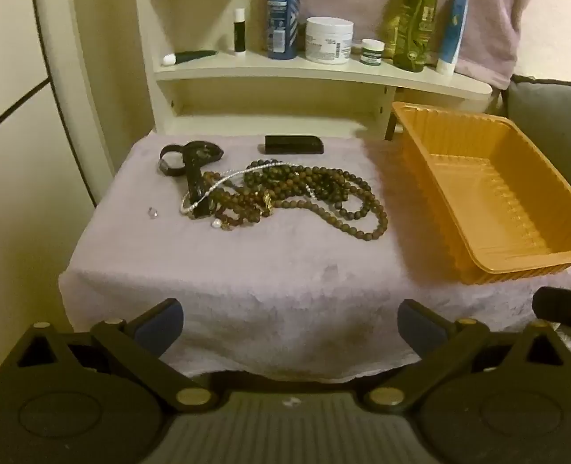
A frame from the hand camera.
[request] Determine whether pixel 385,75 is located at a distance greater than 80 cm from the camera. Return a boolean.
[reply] False
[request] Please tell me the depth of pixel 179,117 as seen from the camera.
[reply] Around 47 cm
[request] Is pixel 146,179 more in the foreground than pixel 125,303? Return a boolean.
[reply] False
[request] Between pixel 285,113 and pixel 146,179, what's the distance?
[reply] Around 24 cm
